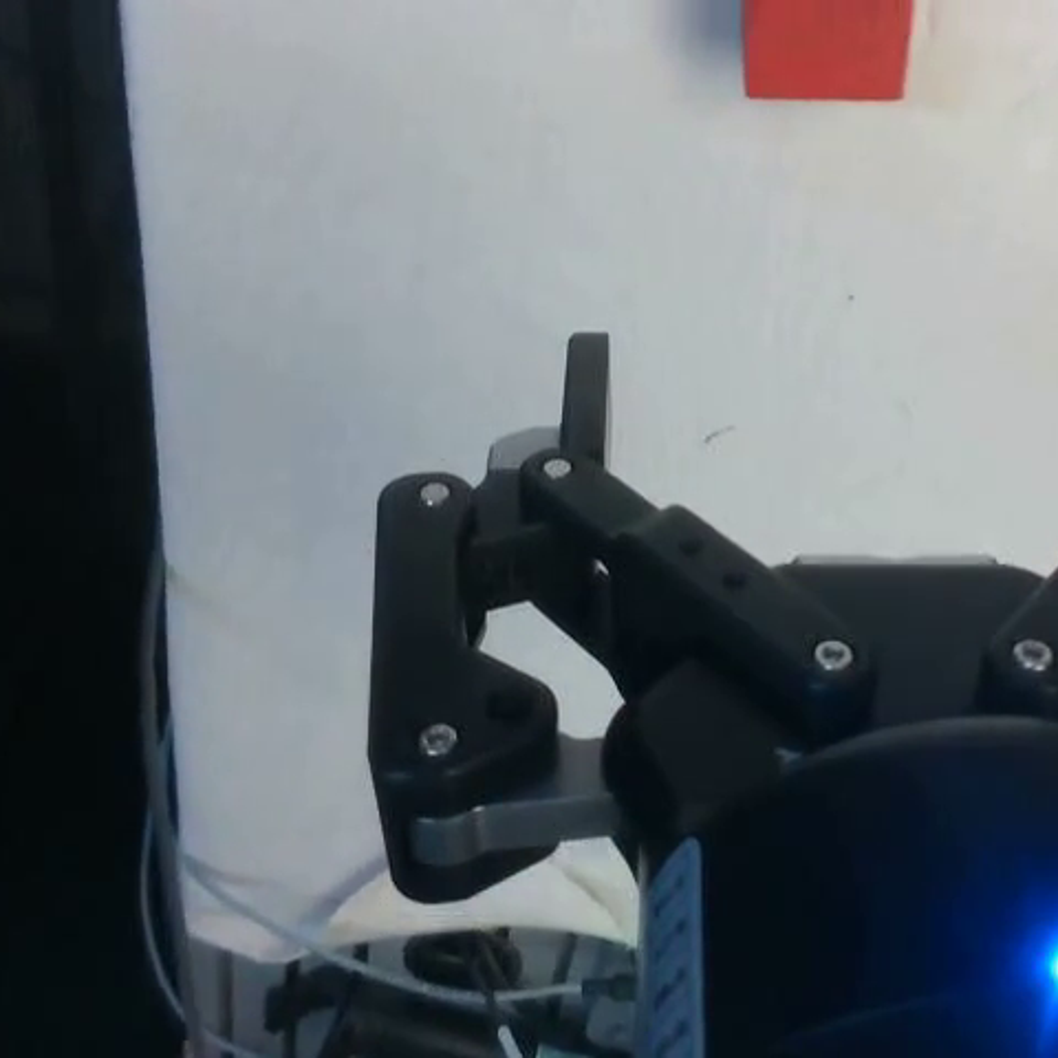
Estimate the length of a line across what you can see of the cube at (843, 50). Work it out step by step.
Real size ≈ 5.0 cm
Edges: (743, 50), (909, 50)
Size in pixels = 909 - 743 = 166 px
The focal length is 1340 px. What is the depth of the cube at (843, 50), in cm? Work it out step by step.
Distance = focal length * real size / size in pixels = 1340 * 5.0 / 166 = 40.4 cm
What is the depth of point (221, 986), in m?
0.828
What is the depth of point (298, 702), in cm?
67.1
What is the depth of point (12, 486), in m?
0.634
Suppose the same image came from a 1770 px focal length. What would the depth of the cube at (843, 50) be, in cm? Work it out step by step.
Distance = focal length * real size / size in pixels = 1770 * 5.0 / 166 = 53.3 cm
